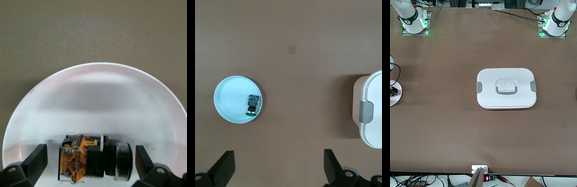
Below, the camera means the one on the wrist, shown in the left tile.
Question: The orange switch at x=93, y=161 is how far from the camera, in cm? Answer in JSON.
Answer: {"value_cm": 13.4}

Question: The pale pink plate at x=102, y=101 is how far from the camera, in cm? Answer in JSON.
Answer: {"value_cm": 15.3}

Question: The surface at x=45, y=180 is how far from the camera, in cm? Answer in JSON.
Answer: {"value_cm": 16.5}

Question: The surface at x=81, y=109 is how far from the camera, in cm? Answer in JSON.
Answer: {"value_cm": 15.4}

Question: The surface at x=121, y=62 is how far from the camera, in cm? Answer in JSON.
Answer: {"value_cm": 15.0}

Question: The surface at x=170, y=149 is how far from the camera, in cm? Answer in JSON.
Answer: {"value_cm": 15.6}

